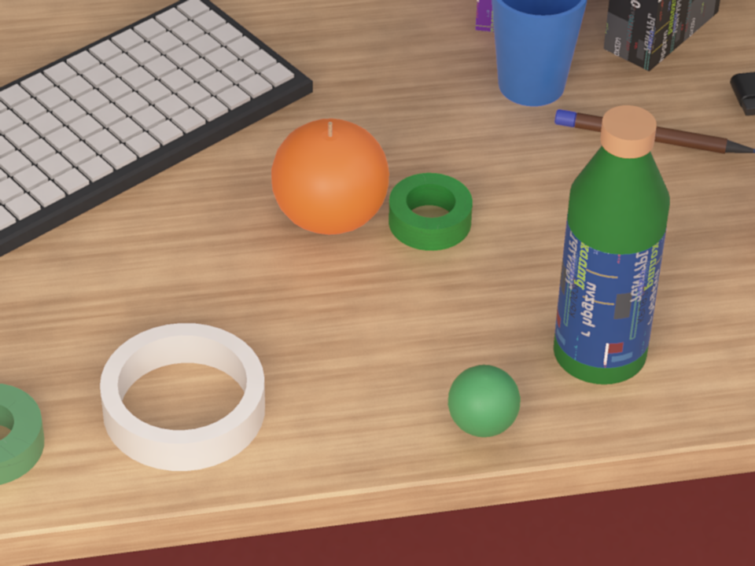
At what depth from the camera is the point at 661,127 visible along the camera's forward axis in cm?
149.1

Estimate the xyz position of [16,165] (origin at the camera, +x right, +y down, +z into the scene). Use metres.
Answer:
(-0.236, -0.077, 1.443)

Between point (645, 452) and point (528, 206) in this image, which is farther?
point (528, 206)

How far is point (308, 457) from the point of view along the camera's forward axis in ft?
4.238

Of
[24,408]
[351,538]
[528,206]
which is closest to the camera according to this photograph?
[24,408]

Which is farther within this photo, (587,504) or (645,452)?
(587,504)

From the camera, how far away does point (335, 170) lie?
4.520 ft

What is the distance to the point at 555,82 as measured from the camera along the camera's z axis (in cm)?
150.9

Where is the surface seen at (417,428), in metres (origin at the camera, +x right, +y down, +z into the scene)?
(0.024, 0.086, 1.309)

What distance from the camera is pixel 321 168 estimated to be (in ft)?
4.520

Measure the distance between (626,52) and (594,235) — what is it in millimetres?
330

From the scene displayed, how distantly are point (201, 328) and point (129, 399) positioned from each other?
61 mm

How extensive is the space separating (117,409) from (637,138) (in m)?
0.338

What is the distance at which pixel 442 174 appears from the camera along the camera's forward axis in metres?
1.441

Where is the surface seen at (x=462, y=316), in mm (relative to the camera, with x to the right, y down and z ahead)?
(53, 21, 1376)

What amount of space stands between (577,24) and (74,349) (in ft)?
1.328

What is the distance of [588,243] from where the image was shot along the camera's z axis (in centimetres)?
126.2

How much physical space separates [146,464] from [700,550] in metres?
1.014

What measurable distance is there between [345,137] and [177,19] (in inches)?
8.88

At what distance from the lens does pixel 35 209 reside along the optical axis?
4.643 feet

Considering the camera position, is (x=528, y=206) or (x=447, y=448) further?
(x=528, y=206)

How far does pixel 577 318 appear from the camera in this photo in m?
1.307

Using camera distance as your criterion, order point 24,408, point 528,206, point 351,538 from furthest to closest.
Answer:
1. point 351,538
2. point 528,206
3. point 24,408
